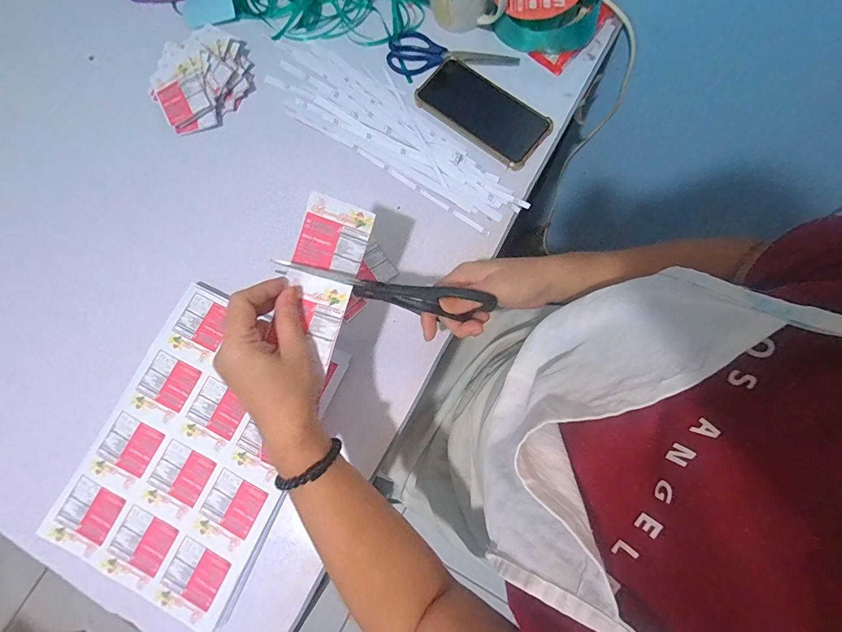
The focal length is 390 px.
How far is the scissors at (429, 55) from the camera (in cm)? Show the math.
Opposite edges: (395, 72), (517, 57)
Real size parallel to the image plane ≈ 16.5 cm
Apparent size = √((517 - 395)² + (72 - 57)²) = 123 px
Distance = focal length × real size / apparent size = 390 × 16.5 / 123 = 52.3 cm
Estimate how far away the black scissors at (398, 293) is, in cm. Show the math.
Opposite edges: (278, 264), (496, 297)
Real size parallel to the image plane ≈ 20.0 cm
Apparent size = √((496 - 278)² + (297 - 264)²) = 220 px
Distance = focal length × real size / apparent size = 390 × 20.0 / 220 = 35.5 cm
